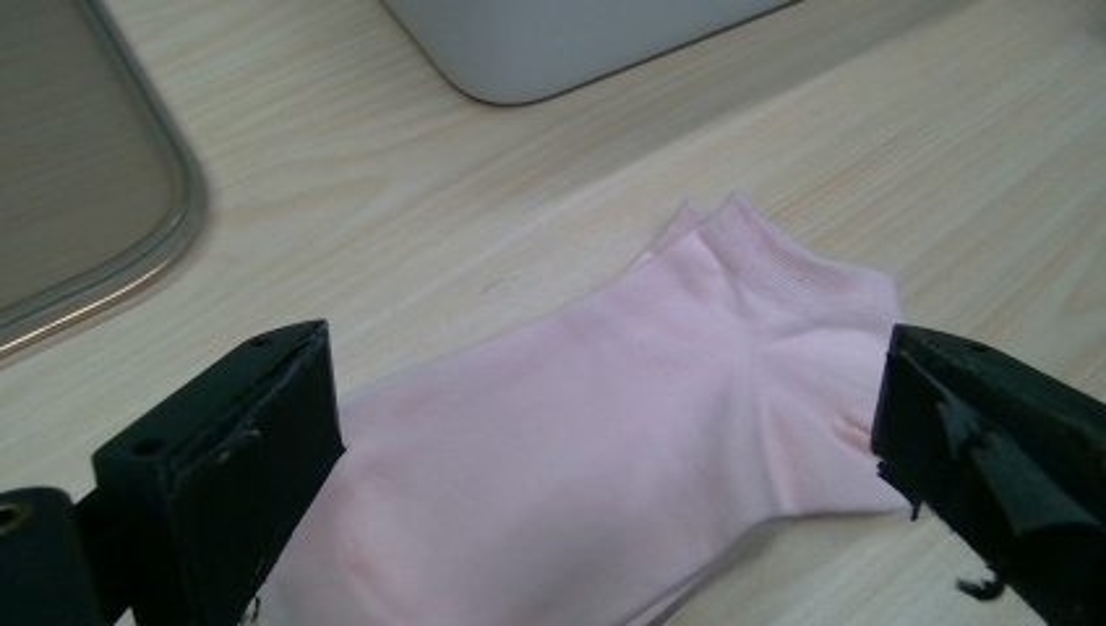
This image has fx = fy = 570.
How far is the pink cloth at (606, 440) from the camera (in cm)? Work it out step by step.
Physical span ~ 20.1 cm
Endpoints: (264, 593), (898, 311)
Span in the image = sqrt((898 - 264)**2 + (593 - 311)**2) = 694 px
Distance = focal length * physical span / span in the image = 570 * 20.1 / 694 = 16.5 cm
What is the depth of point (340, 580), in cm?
13.7
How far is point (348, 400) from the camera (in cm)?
16.0
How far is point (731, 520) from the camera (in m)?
0.149
